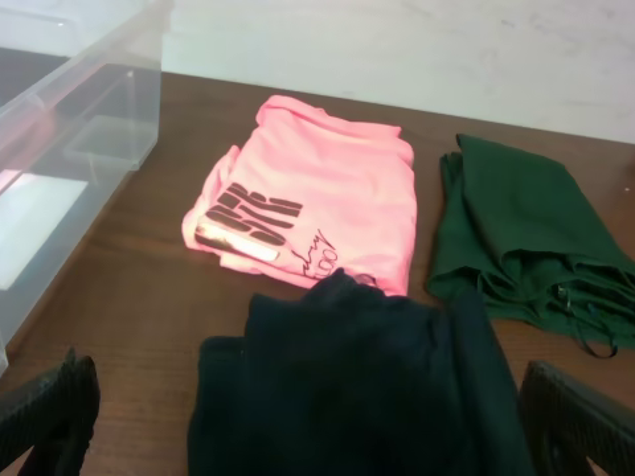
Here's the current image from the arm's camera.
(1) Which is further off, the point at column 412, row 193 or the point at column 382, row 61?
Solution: the point at column 382, row 61
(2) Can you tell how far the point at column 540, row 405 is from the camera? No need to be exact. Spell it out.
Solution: nine centimetres
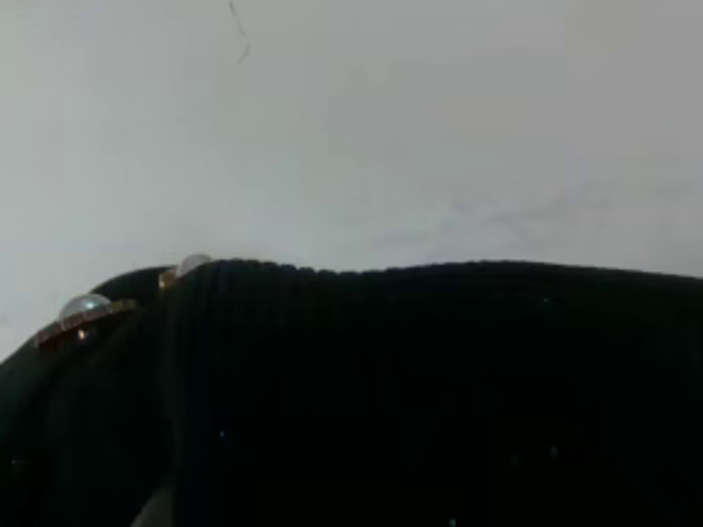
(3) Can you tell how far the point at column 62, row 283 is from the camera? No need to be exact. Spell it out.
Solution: forty-nine centimetres
